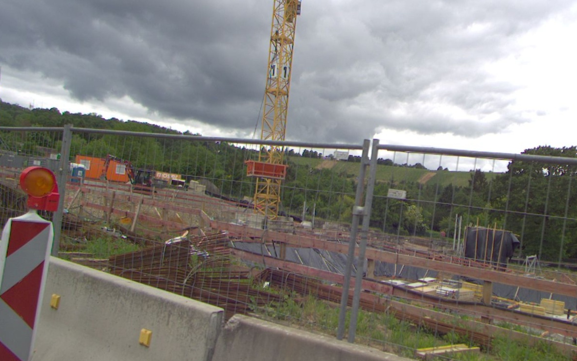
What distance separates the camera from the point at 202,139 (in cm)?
415

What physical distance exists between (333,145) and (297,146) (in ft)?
1.04

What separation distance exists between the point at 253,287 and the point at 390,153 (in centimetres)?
493

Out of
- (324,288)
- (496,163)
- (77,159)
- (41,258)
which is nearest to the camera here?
(496,163)

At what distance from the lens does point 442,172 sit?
9.28 feet

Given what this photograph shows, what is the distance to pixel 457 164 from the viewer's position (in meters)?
2.79

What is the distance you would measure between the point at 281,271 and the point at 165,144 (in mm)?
4924

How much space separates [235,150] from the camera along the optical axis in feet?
12.6

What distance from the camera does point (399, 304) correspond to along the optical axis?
7291 mm

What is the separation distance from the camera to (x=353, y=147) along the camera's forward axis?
3213 mm

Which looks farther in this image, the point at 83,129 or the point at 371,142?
the point at 83,129

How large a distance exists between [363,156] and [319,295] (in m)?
4.60

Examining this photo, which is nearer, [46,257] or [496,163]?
[496,163]

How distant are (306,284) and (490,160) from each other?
5229mm

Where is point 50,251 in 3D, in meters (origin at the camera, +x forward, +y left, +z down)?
(3.69, 1.66, 0.49)

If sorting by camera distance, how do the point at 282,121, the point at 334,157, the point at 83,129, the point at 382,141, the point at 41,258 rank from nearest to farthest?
the point at 382,141 < the point at 334,157 < the point at 41,258 < the point at 83,129 < the point at 282,121

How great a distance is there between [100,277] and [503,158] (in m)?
7.35

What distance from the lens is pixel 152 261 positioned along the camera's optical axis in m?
8.33

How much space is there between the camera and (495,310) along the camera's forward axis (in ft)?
20.6

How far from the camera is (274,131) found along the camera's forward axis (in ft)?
157

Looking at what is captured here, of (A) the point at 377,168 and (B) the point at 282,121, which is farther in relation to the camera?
(B) the point at 282,121

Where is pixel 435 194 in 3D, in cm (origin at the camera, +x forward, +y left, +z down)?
(272, -85, 7)

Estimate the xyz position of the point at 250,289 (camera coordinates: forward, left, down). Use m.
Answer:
(7.58, 0.57, 1.62)
